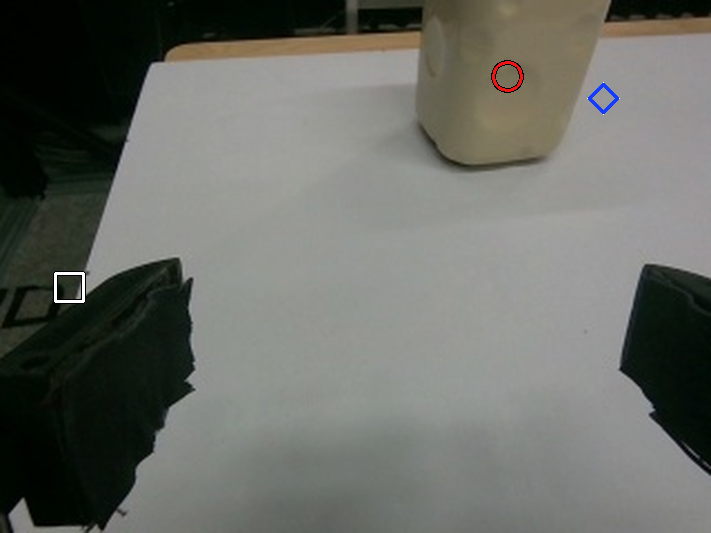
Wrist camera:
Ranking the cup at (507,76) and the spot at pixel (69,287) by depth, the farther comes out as the spot at pixel (69,287).
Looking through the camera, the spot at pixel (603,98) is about 0.363 metres away.
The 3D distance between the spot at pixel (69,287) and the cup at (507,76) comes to 1.070 metres.
